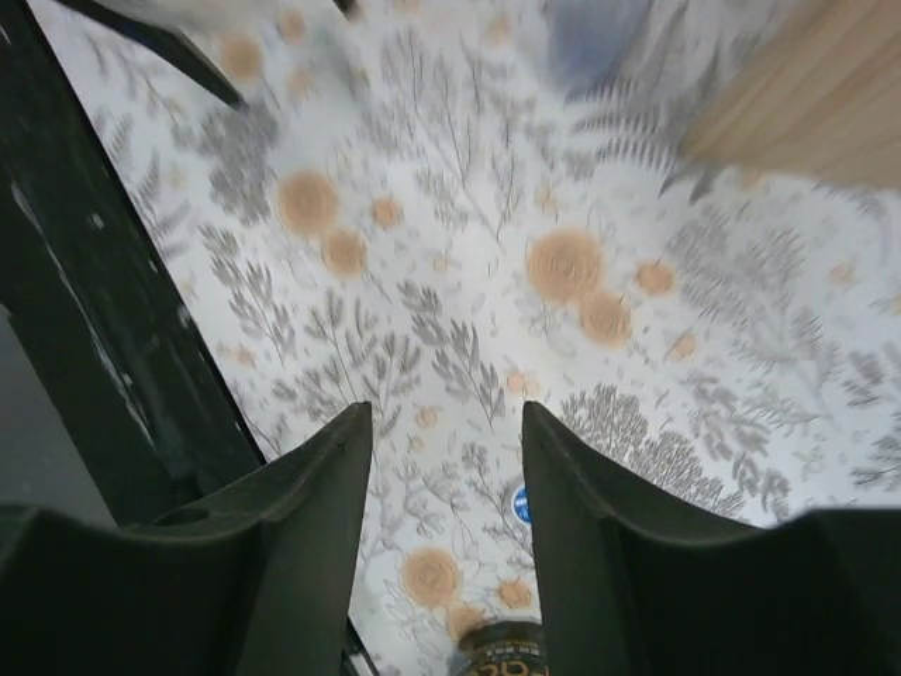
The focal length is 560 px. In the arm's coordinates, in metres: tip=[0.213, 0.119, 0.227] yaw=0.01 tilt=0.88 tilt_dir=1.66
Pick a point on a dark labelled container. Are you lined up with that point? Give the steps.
Dark labelled container: pixel (504, 648)
Where the gripper would land if lowered straight down: (481, 375)
Offset right in the picture ≈ 0.015 m
Offset up in the picture ≈ -0.161 m
Picture right, in the arm's axes = (cos(yaw), sin(yaw)) = (cos(0.01), sin(0.01)) = (1.000, 0.010)
Picture up, in the arm's axes = (-sin(yaw), cos(yaw)) = (-0.010, 1.000)
Move = offset right × picture right + offset up × picture up = 0.015 × (1.000, 0.010) + (-0.161) × (-0.010, 1.000) = (0.017, -0.161) m
New position = tip + move = (0.213, 0.119) + (0.017, -0.161) = (0.230, -0.042) m
Distance to move = √(0.017² + (-0.161)²) = 0.162 m
Lined up (within 0.02 m)? 0.162 ≥ 0.02, so no
